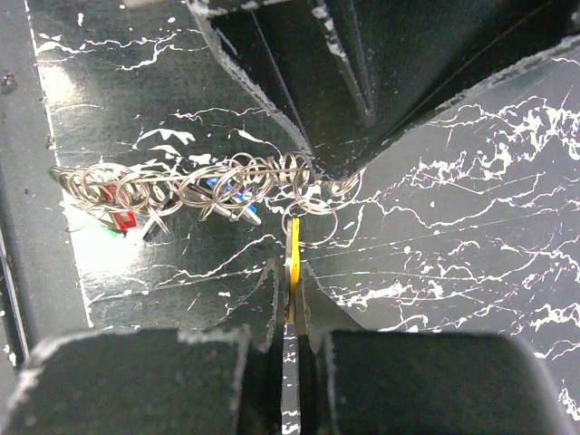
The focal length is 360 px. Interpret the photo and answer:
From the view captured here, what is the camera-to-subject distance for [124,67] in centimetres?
22.8

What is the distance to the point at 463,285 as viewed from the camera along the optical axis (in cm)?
34.8

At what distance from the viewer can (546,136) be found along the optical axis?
37.5 centimetres

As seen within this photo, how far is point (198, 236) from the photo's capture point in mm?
253

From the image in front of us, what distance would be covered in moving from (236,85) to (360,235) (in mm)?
153

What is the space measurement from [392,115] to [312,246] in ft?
0.656

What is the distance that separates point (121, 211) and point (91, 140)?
0.048 m

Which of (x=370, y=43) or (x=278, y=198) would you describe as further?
(x=278, y=198)

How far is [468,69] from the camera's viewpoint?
0.072m

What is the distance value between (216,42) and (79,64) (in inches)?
7.99

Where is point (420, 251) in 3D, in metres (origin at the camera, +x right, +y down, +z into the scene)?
(0.116, 0.028, 0.325)

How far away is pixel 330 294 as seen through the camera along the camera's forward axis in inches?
11.61

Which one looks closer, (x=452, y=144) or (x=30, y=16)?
(x=30, y=16)

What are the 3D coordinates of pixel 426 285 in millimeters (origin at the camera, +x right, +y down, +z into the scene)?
(124, 59, 331)

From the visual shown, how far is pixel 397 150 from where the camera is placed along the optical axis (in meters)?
0.308

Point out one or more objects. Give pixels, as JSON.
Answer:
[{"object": "flat yellow key tag", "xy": [294, 243]}]

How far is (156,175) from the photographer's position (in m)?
0.236

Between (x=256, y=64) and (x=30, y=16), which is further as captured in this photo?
(x=30, y=16)
